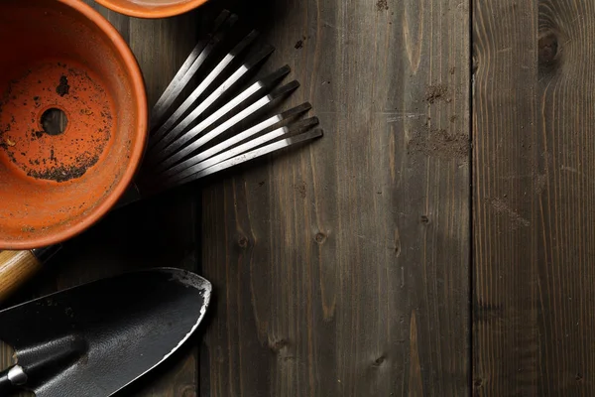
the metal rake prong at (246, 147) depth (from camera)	0.436 metres
